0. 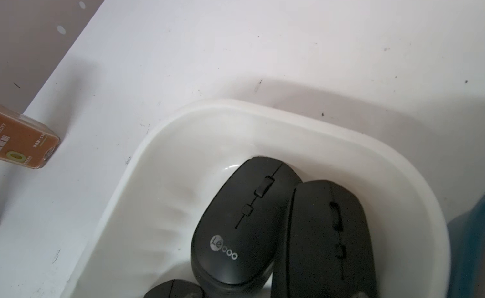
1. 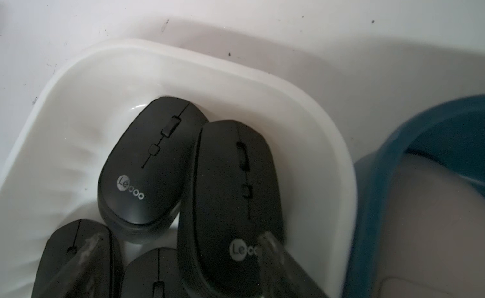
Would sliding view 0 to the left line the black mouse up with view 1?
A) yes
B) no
A) yes
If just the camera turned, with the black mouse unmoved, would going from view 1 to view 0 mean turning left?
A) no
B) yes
B) yes
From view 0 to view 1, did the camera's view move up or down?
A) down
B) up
A) down
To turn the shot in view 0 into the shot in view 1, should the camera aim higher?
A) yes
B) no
B) no
